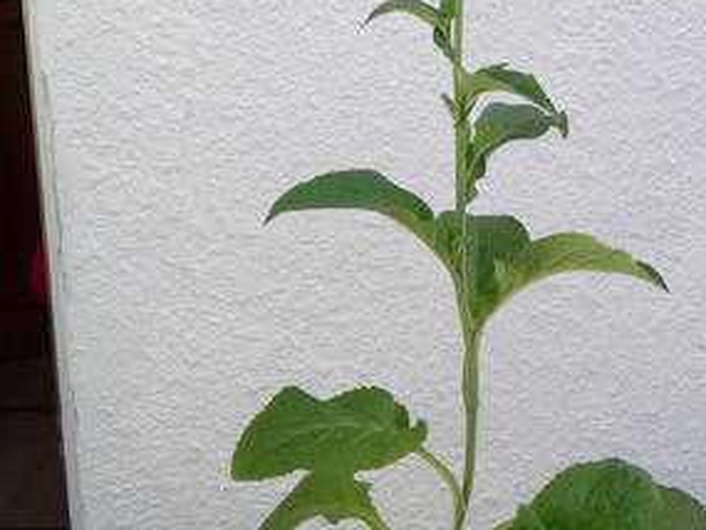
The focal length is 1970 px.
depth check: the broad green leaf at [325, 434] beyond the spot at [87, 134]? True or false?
False.
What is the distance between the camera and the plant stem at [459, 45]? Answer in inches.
About 60.6 in.
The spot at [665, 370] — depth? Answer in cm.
About 219.0 cm.
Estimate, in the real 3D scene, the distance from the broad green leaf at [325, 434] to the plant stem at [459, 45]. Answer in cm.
About 33.7 cm.
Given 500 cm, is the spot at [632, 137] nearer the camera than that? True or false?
True.
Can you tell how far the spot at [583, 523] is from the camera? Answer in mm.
About 1622 mm.
